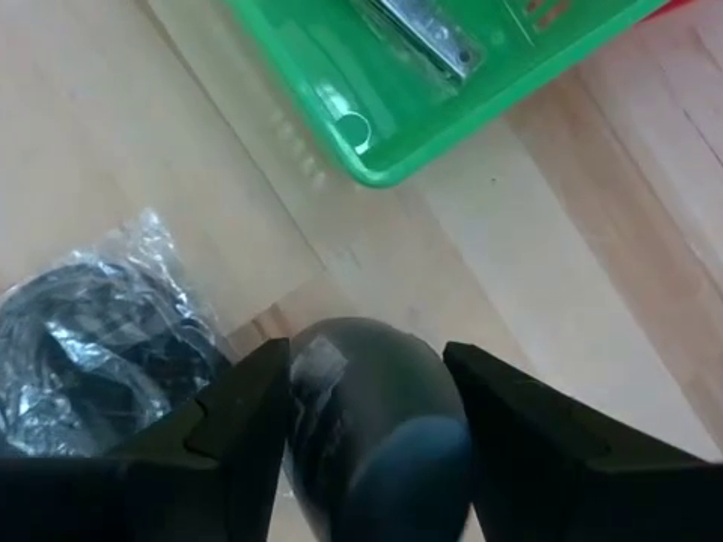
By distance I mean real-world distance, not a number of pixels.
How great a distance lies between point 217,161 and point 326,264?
0.051m

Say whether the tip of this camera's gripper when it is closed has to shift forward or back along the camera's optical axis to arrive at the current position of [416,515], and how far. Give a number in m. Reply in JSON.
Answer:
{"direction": "back", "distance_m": 0.035}

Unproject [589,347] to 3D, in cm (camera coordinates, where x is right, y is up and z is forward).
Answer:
(8.4, -2.8, 18.8)

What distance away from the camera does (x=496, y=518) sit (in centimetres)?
8.2

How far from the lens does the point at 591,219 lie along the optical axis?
0.622 feet

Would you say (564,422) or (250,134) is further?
(250,134)

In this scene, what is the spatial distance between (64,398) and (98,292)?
0.034 metres

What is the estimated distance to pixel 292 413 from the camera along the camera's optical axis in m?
0.094

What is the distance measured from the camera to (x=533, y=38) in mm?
183

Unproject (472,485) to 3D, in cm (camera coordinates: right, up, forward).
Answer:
(1.8, -3.5, 8.2)

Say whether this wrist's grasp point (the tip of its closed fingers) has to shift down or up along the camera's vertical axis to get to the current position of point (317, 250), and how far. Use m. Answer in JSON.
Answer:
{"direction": "up", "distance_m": 0.026}

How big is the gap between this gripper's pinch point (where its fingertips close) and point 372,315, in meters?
0.062

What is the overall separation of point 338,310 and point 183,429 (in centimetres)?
10.8

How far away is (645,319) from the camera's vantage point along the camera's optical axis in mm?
192

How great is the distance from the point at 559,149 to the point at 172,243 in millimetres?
144

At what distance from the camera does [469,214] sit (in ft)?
0.591

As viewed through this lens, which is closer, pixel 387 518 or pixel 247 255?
pixel 387 518

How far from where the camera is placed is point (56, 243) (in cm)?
15.1

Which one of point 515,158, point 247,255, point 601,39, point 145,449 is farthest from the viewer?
point 515,158

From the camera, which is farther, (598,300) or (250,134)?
(598,300)

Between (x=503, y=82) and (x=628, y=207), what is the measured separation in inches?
3.47

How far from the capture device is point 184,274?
0.160 meters

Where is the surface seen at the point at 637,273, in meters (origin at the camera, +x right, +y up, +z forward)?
(0.103, -0.001, 0.192)

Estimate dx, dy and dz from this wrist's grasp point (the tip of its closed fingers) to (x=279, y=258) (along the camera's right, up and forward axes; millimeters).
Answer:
(-29, 23, 56)

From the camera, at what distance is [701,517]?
4.5 centimetres

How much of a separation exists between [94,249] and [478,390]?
13.0 centimetres

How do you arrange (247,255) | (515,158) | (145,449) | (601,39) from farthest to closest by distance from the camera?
1. (515,158)
2. (247,255)
3. (601,39)
4. (145,449)
